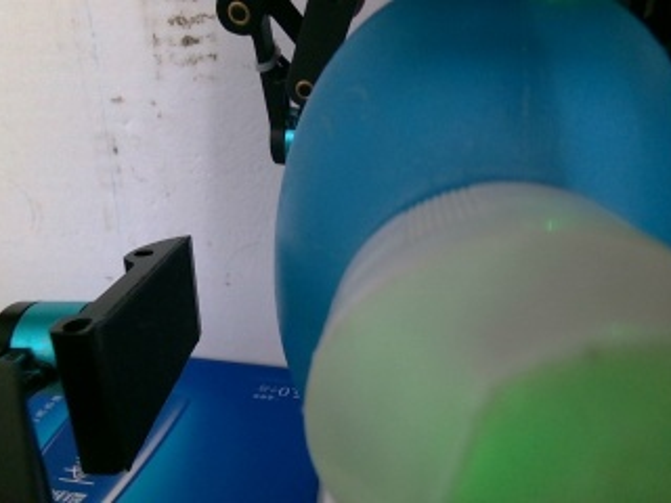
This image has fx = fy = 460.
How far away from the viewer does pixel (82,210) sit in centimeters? 31.4 cm
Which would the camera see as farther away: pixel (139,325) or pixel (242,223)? Pixel (242,223)
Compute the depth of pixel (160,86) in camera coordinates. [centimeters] 28.2 cm
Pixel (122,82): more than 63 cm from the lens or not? No
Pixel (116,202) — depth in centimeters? 31.0 cm
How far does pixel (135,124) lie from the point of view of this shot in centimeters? 29.1 cm
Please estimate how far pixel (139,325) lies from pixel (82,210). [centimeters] 26.9 cm
